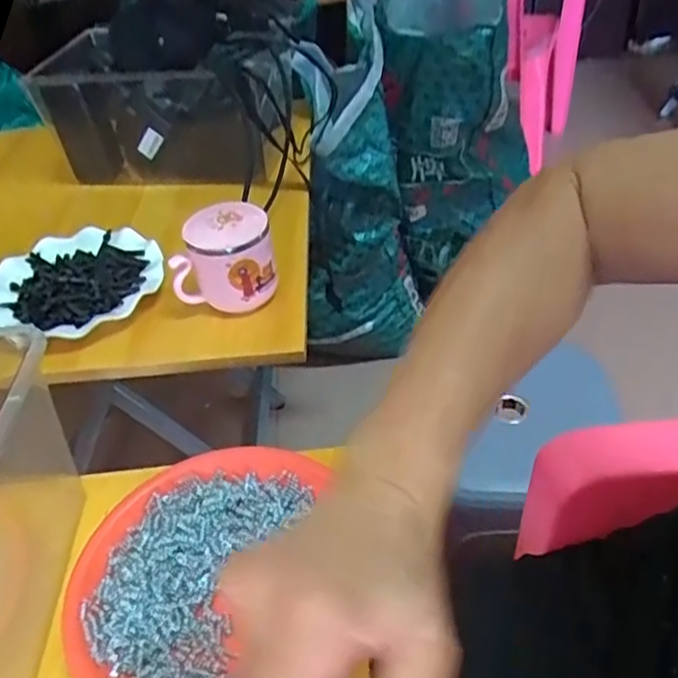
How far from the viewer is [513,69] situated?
1623 mm

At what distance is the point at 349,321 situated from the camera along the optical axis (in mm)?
1195

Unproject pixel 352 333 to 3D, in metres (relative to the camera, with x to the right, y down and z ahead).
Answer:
(0.025, -0.009, 1.210)

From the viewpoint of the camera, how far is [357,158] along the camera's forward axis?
0.967 m

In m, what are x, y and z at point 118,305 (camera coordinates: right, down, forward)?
(-0.215, -0.032, 0.648)

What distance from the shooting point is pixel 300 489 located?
0.466 m

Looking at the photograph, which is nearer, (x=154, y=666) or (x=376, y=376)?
(x=154, y=666)

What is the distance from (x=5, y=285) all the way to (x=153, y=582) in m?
0.411

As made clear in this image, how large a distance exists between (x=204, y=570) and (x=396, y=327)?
2.760ft

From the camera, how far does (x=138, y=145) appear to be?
850mm

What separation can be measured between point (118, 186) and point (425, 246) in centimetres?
58.8

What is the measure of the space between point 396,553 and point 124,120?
2.531 feet

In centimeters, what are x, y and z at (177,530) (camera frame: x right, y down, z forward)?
(-11.0, 13.0, 44.8)

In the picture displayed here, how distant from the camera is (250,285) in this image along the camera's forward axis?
24.40 inches

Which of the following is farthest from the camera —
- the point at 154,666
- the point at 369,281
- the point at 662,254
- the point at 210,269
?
the point at 369,281

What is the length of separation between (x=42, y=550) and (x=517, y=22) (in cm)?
140.6

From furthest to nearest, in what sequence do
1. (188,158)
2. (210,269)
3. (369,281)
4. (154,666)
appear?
(369,281) > (188,158) > (210,269) > (154,666)

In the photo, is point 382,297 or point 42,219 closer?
point 42,219

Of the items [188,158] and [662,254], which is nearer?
[662,254]

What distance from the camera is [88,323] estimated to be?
623mm

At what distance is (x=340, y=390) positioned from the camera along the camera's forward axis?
1261 mm

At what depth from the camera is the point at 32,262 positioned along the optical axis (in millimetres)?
719

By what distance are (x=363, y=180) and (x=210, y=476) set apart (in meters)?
0.623
